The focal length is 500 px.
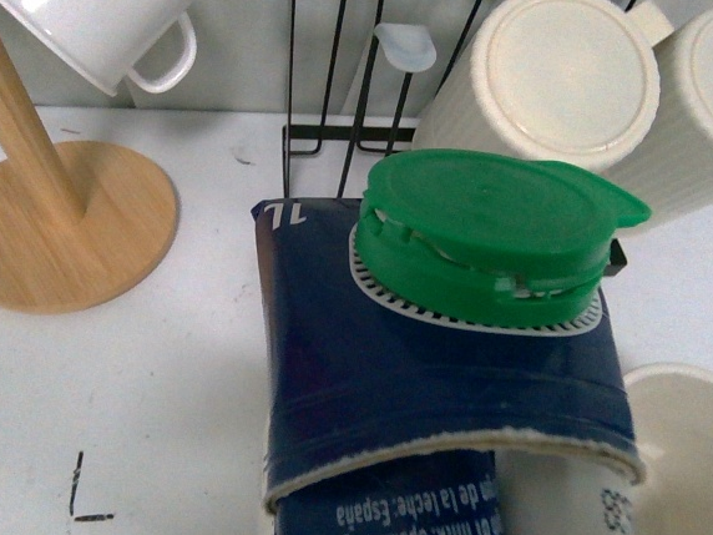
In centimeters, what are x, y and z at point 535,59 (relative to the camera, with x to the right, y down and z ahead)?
(6.5, -7.6, 18.1)

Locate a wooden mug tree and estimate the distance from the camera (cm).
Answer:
(61,228), 27.9 cm

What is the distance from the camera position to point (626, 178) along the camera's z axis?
0.230m

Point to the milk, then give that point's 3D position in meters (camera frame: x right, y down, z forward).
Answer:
(443,372), at (0.012, 0.015, 0.072)

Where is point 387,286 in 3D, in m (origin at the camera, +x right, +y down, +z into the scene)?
(0.005, 0.003, 0.083)

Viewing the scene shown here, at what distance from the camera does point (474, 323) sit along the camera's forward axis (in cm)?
8.0

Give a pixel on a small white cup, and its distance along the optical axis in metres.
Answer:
(92, 9), 0.192 metres

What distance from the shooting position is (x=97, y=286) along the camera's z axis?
0.264 m

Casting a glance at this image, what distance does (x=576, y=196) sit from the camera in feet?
0.320

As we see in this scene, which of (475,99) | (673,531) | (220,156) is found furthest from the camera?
(220,156)

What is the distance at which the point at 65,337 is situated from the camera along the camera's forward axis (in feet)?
0.851

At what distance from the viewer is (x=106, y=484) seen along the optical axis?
0.736ft

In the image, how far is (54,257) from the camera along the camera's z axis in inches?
10.60

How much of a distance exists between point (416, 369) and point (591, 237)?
0.127 feet

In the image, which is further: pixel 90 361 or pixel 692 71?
pixel 90 361

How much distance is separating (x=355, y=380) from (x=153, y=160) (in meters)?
0.310

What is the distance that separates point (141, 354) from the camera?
26.0cm

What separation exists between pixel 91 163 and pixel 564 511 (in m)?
0.326

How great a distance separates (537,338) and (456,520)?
31mm

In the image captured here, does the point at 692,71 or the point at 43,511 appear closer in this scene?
the point at 692,71

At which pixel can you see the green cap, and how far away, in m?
(491, 233), 0.081 m
